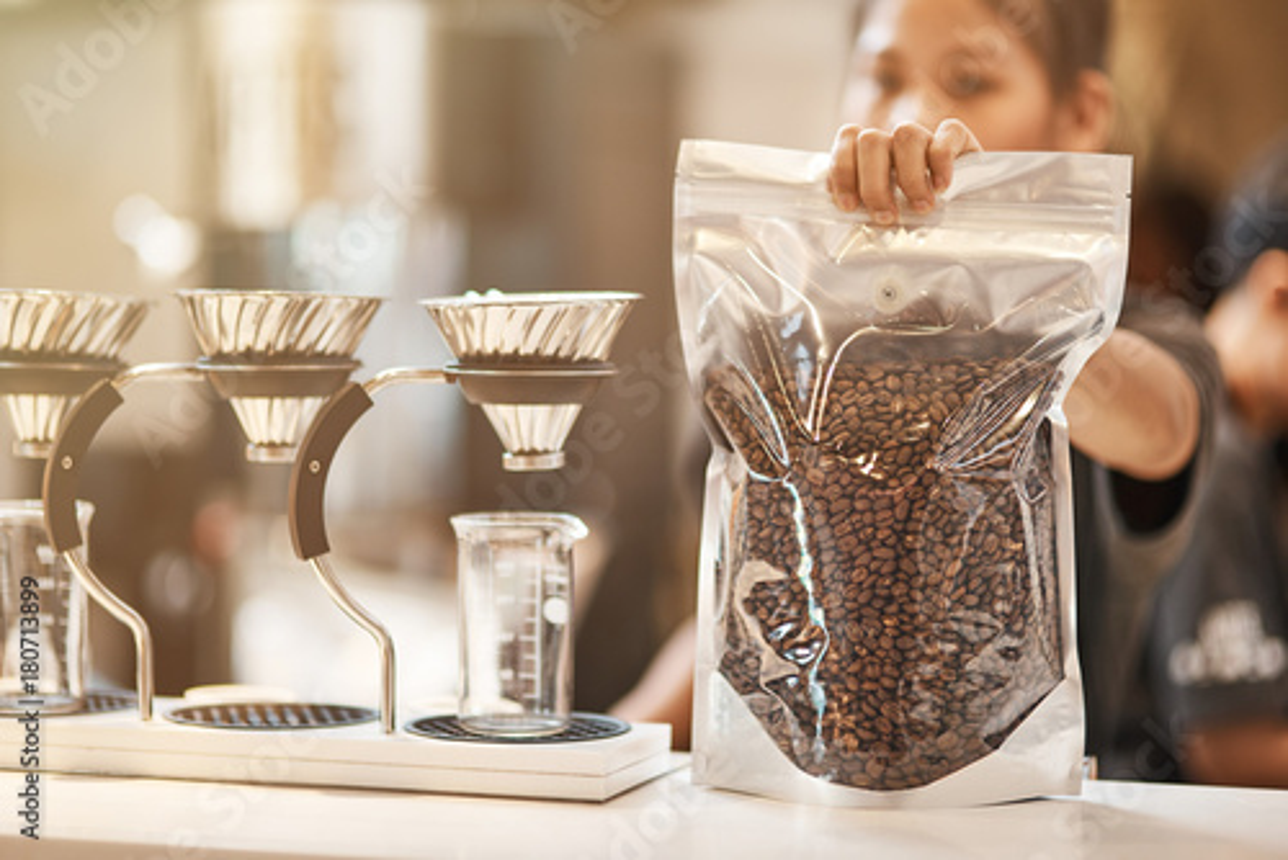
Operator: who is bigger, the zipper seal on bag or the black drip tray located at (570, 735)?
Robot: the zipper seal on bag
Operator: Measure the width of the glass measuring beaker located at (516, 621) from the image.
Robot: approx. 0.06 meters
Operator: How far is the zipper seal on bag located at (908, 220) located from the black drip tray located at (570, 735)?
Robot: approx. 0.33 meters
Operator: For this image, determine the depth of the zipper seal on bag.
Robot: approx. 1.26 meters
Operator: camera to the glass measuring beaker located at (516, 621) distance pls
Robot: approx. 1.33 meters
